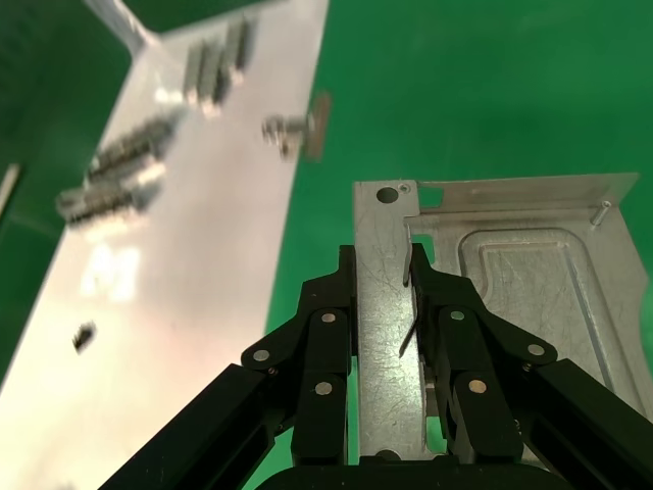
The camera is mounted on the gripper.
Of the spot at pixel x=153, y=378 and the spot at pixel x=31, y=372, the lower depth value goes to the spot at pixel x=153, y=378.
The range from the camera to the spot at pixel x=56, y=371 is 63.3 cm.
The range from the camera to the spot at pixel x=555, y=96 is 34.8 cm.
Comparing how far the spot at pixel x=194, y=181 and the spot at pixel x=321, y=151 are from the camera, the nearer is the spot at pixel x=321, y=151.
Relative to the camera, the spot at pixel x=470, y=52 sits at a depth of 40.2 cm.
